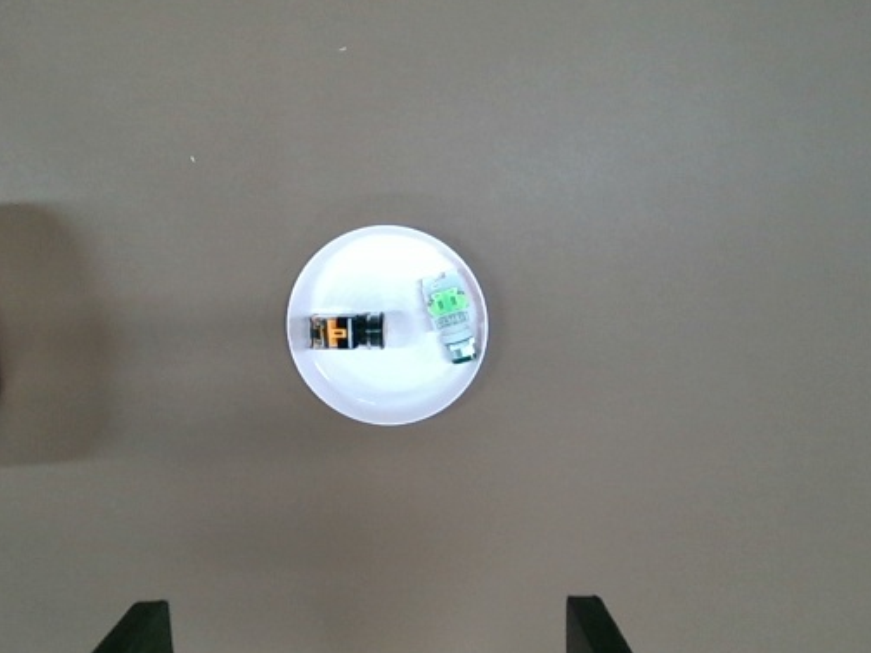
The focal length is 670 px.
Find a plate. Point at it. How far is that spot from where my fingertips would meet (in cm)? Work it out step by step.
Where the fingertips would meet: at (368, 610), depth: about 16.4 cm
Plate: at (371, 269), depth: about 61.7 cm
Forward = object depth - fingertip depth = 61.7 - 16.4 = 45.3 cm
Right of the fingertips: about -2.7 cm
Down from the fingertips: about -14.9 cm
Distance = sqrt(forward^2 + right^2 + down^2) = sqrt(45.3^2 + (-2.7)^2 + (-14.9)^2) = 47.8 cm
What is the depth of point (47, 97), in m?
0.608
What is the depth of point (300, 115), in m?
0.599
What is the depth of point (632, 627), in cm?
68.1
